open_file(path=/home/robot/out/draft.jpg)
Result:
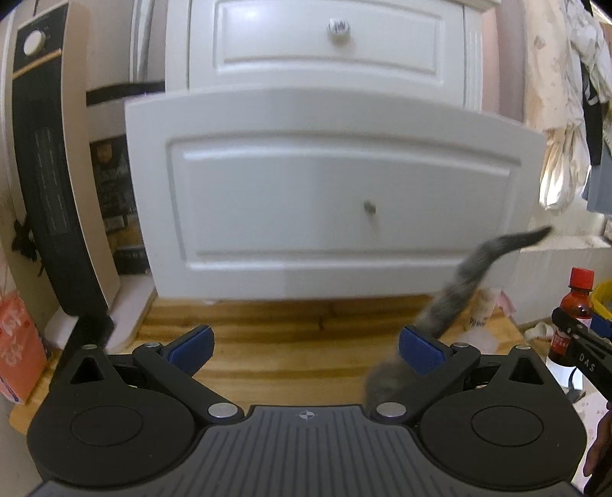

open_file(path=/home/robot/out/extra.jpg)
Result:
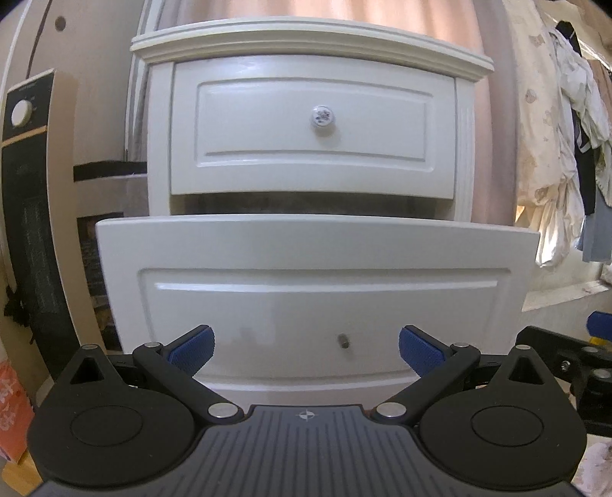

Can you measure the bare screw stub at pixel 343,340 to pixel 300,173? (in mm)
About 222 millimeters

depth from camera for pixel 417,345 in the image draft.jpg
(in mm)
About 118 millimeters

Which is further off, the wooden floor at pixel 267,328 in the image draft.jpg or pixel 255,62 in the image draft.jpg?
The wooden floor at pixel 267,328 in the image draft.jpg

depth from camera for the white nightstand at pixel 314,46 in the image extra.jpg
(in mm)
About 294 millimeters

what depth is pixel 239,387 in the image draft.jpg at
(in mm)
About 345 millimeters

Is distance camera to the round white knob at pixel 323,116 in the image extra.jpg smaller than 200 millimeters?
No

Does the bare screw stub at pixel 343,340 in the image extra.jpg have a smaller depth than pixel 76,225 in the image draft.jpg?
Yes

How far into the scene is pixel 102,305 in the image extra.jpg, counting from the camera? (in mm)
About 488 millimeters

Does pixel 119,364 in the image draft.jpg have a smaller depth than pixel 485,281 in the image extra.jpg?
Yes

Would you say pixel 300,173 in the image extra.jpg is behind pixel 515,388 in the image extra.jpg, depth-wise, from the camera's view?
Yes

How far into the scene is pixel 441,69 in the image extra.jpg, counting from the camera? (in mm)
About 309 millimeters

